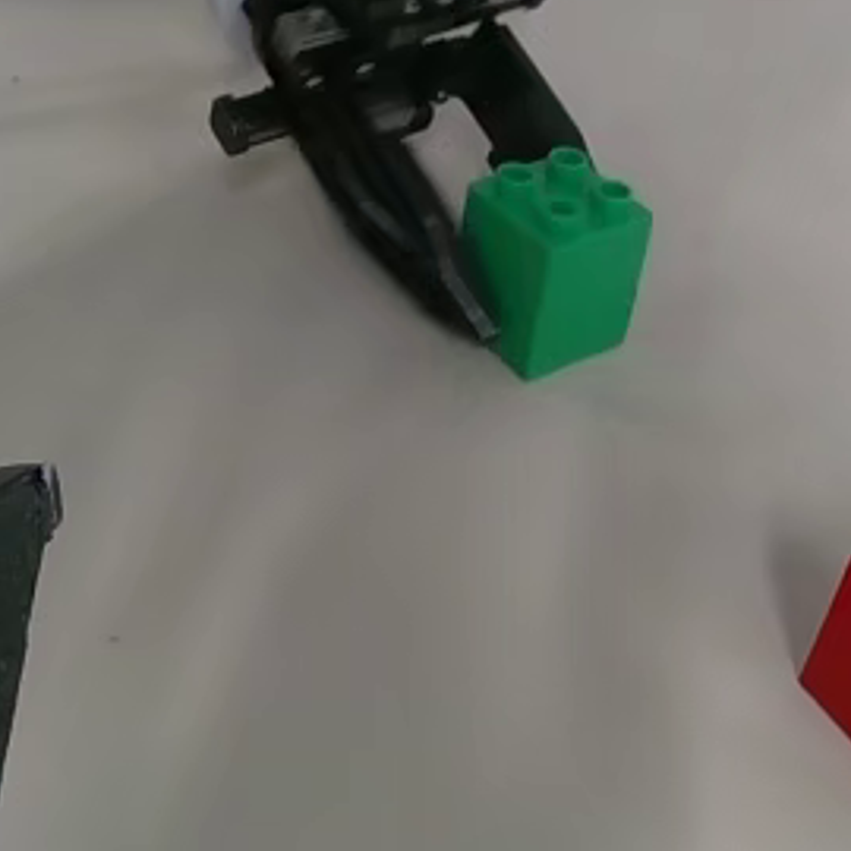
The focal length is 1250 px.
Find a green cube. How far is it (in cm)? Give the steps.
Position in the image: (559, 231)
Endpoints: (537, 166), (596, 356)
Size in the image = sqrt((596 - 537)^2 + (356 - 166)^2) = 199 px
Real size ≈ 4.7 cm
Distance from the camera = focal length * real size / size in the image = 1250 * 4.7 / 199 = 29.5 cm
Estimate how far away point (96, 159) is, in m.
0.352
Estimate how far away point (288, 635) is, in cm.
22.8
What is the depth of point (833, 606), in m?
0.219
